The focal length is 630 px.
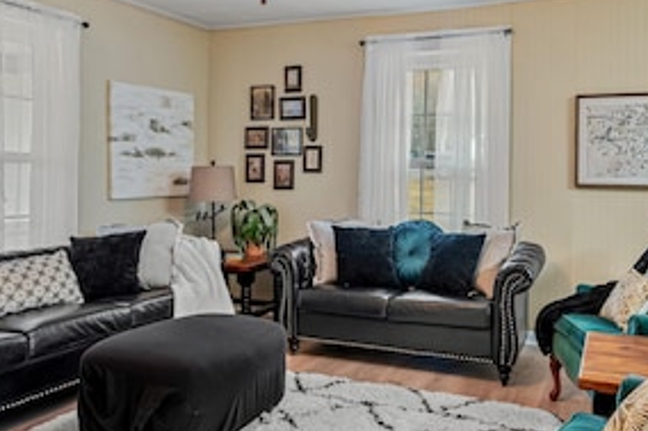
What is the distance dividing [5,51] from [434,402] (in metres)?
3.25

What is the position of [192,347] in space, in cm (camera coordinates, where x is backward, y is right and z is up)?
(-287, -55, -56)

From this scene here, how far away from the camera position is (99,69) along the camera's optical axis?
15.3ft

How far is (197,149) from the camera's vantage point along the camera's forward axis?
18.5 feet

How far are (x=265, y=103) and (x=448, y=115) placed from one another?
1655 mm

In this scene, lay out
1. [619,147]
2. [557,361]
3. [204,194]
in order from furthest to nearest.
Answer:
1. [204,194]
2. [619,147]
3. [557,361]

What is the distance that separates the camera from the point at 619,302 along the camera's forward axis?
124 inches

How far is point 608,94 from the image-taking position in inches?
162

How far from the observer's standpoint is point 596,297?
134 inches

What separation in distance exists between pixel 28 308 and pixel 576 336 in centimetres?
285

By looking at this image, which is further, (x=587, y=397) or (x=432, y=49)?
(x=432, y=49)

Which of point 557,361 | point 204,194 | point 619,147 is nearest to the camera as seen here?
point 557,361

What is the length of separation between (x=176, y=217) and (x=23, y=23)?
6.45ft

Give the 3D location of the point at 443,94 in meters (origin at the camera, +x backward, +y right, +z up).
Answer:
(-4.66, 0.93, 0.93)

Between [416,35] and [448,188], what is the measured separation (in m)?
1.21

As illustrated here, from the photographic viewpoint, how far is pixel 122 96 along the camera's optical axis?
15.9 feet

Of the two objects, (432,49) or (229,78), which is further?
(229,78)

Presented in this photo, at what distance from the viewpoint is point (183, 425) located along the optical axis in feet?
8.84

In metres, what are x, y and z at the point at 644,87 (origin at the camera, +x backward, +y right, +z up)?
(-3.99, 2.18, 0.87)

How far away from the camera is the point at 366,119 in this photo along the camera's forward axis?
4.90 metres

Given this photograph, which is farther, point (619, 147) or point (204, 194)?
point (204, 194)

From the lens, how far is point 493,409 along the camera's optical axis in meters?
3.26

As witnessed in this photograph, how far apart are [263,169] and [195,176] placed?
2.23 ft
